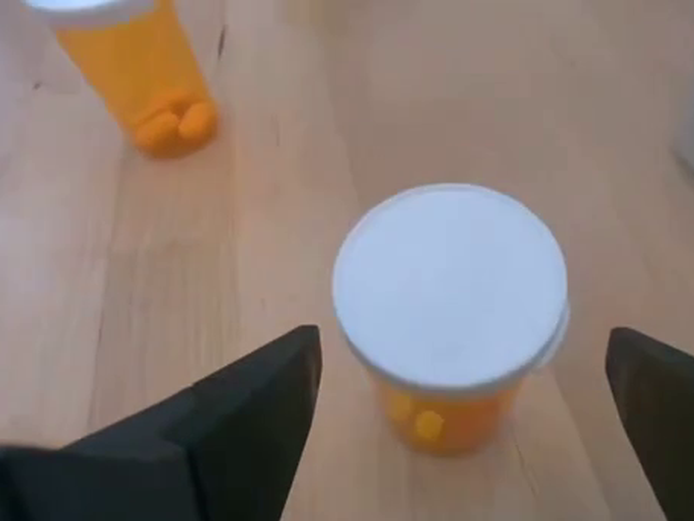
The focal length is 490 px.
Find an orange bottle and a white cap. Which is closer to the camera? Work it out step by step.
Orange bottle: pixel (122, 38), depth ≈ 16.7 cm
White cap: pixel (449, 268), depth ≈ 9.6 cm
Comparison: 9.6 < 16.7
Answer: white cap
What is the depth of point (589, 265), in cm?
17.0
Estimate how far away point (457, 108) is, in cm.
21.6
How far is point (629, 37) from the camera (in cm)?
24.2
